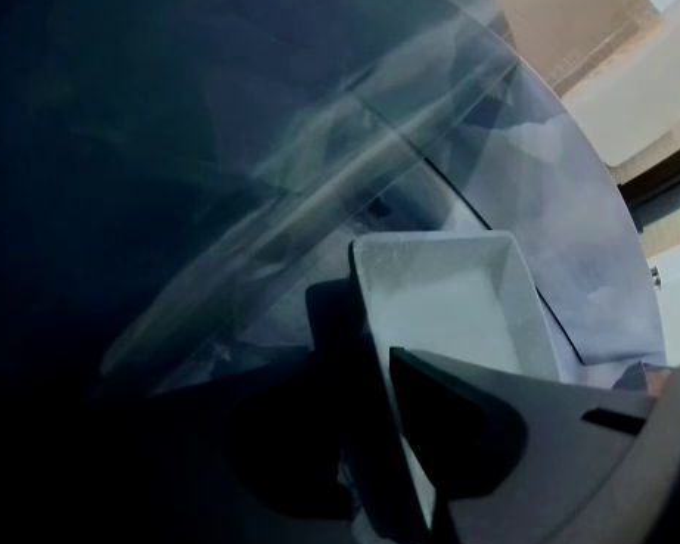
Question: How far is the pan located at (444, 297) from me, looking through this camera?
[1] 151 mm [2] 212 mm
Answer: [1] 151 mm

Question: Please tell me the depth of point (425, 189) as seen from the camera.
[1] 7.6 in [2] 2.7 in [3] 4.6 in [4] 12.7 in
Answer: [1] 7.6 in

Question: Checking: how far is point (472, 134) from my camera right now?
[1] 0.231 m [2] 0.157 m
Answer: [2] 0.157 m

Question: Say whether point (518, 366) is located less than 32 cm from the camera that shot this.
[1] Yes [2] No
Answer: [1] Yes

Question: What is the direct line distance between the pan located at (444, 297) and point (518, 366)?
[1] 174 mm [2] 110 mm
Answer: [2] 110 mm

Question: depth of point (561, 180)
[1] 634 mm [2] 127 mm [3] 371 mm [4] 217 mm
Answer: [2] 127 mm

